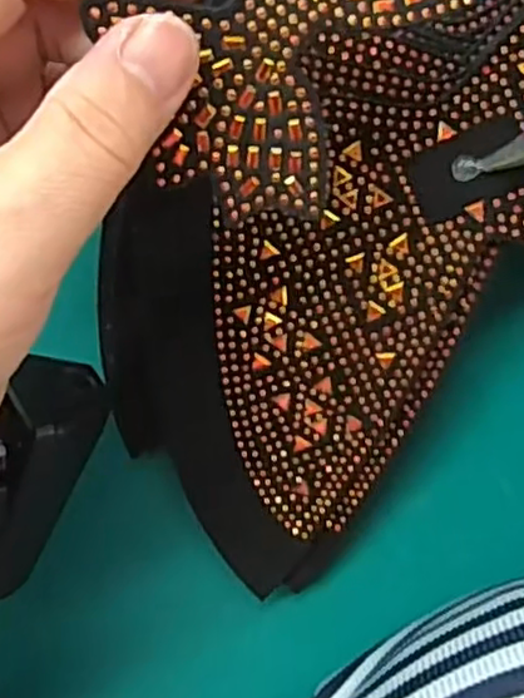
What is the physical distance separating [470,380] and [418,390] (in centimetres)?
4.3

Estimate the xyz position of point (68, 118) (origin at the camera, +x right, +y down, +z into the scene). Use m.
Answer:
(-0.034, -0.041, 0.140)

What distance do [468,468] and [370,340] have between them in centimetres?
7.5

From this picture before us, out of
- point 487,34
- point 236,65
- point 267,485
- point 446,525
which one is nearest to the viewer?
point 236,65

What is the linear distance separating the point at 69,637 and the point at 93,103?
0.700ft

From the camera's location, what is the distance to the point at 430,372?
22.9 cm

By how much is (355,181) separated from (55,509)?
129 millimetres

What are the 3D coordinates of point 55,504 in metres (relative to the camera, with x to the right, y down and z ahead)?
(-0.060, 0.044, 0.239)

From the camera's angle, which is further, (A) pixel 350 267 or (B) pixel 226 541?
(B) pixel 226 541

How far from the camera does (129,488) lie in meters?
0.283

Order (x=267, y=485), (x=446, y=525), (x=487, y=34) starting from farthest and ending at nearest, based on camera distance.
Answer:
(x=446, y=525), (x=267, y=485), (x=487, y=34)

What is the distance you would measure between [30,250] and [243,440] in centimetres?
11.8

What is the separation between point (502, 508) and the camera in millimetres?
275

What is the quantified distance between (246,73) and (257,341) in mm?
88

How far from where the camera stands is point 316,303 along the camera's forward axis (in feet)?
0.733

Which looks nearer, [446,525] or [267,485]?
[267,485]

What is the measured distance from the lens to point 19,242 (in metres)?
0.133

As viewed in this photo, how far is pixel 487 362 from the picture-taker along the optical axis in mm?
265

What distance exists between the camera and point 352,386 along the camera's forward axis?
0.230 m

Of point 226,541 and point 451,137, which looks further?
point 226,541

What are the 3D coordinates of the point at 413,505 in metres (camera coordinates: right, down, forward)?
(0.051, 0.052, 0.274)

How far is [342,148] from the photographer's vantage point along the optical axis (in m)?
0.213

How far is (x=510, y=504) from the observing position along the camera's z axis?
0.900 ft
